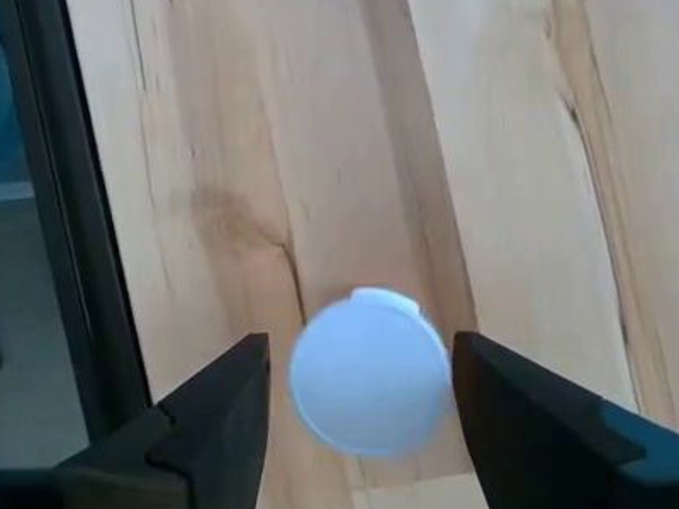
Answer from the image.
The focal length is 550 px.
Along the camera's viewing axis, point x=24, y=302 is 38.9 inches out.
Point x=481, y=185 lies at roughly 5.9 inches from the camera.
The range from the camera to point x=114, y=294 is 6.3 inches.
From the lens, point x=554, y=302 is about 5.9 inches away.
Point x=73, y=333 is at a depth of 6.2 inches.
